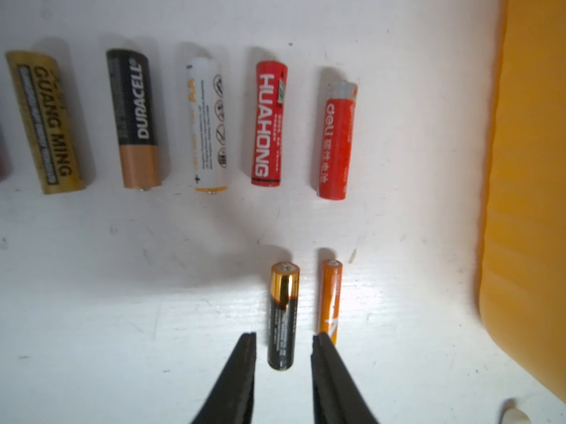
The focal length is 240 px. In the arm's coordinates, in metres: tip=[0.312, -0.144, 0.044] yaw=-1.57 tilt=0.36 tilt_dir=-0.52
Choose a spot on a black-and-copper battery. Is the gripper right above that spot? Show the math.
Black-and-copper battery: pixel (283, 315)
Where the gripper would land: (279, 316)
Offset right in the picture ≈ 0.002 m
Offset up in the picture ≈ 0.000 m
Picture right, in the arm's axes = (cos(yaw), sin(yaw)) = (cos(-1.57), sin(-1.57)) = (0.001, -1.000)
Picture up, in the arm's axes = (-sin(yaw), cos(yaw)) = (1.000, 0.001)
Move = offset right × picture right + offset up × picture up = 0.002 × (0.001, -1.000) + 0.000 × (1.000, 0.001) = (0.000, -0.002) m
Goal = tip + move = (0.312, -0.144) + (0.000, -0.002) = (0.312, -0.146) m
Length of the move = √(0.000² + (-0.002)²) = 0.002 m
Lined up (within 0.02 m)? 0.002 < 0.02, so yes
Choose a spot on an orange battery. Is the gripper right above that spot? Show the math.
Orange battery: pixel (330, 297)
Where the gripper would land: (279, 316)
Offset right in the picture ≈ 0.027 m
Offset up in the picture ≈ 0.005 m
Picture right, in the arm's axes = (cos(yaw), sin(yaw)) = (cos(-1.57), sin(-1.57)) = (0.001, -1.000)
Picture up, in the arm's axes = (-sin(yaw), cos(yaw)) = (1.000, 0.001)
Move = offset right × picture right + offset up × picture up = 0.027 × (0.001, -1.000) + 0.005 × (1.000, 0.001) = (0.005, -0.027) m
Goal = tip + move = (0.312, -0.144) + (0.005, -0.027) = (0.317, -0.171) m
Length of the move = √(0.005² + (-0.027)²) = 0.027 m
Lined up (within 0.02 m)? 0.027 ≥ 0.02, so no
